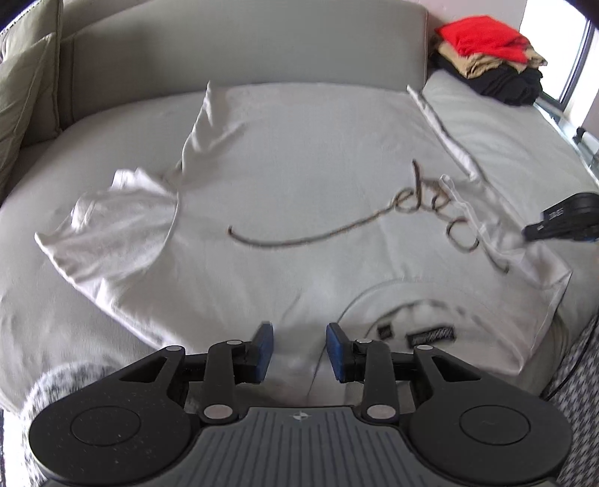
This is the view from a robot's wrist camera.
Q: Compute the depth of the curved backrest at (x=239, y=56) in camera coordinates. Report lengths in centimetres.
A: About 43.8 cm
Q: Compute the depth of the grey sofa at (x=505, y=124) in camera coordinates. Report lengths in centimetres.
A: About 33.4 cm
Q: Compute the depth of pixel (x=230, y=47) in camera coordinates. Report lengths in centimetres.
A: About 42.4 cm
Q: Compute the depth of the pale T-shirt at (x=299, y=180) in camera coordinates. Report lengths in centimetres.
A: About 27.8 cm
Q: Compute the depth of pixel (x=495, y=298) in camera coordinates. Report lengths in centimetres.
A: About 19.0 cm
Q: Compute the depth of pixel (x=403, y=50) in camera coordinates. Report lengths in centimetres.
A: About 43.5 cm
